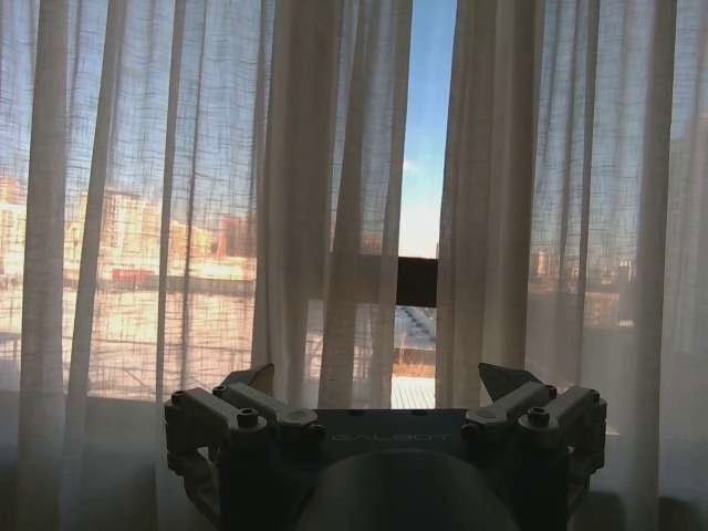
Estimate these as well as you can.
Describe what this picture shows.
A dark robot gripper faces a window with sheer curtains, through which buildings and a blue sky can be seen.
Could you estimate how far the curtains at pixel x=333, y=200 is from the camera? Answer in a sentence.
It's about 36.8 in away.
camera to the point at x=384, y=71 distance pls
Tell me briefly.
About 37.9 in.
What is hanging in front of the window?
Sheer, light-coloured curtains
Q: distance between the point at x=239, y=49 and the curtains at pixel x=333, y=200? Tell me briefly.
15.9 in or so.
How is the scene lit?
Daylight comes from behind the fabric, leaving the gripper in the foreground dark.
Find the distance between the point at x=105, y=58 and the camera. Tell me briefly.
Estimated at 38.7 in.
